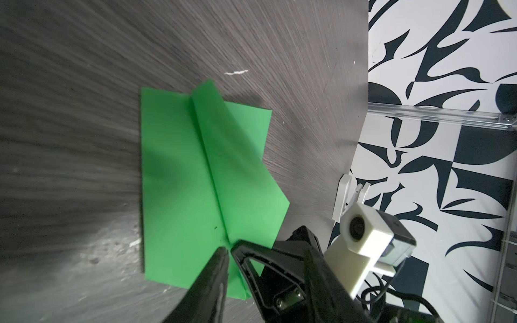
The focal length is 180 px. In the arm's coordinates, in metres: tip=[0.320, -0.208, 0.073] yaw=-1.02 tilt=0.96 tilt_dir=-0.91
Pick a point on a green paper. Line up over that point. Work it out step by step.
Green paper: at (185, 232)
Spot straight below the gripper: (193, 214)
Gap right in the picture ≈ -0.007 m
Gap up in the picture ≈ -0.010 m
Picture right, in the arm's axes = (cos(yaw), sin(yaw)) = (cos(-1.02), sin(-1.02)) = (0.523, -0.852)
Picture up, in the arm's axes = (-sin(yaw), cos(yaw)) = (0.852, 0.523)
Move = gap right · picture right + gap up · picture up = -0.007 · (0.523, -0.852) + (-0.010) · (0.852, 0.523) = (-0.012, 0.001) m
Goal = tip + move = (0.320, -0.208) + (-0.012, 0.001) = (0.308, -0.207) m
Length of the move = √((-0.012)² + 0.001²) = 0.012 m
Lined up before moving (within 0.02 m)? 0.012 < 0.02, so yes
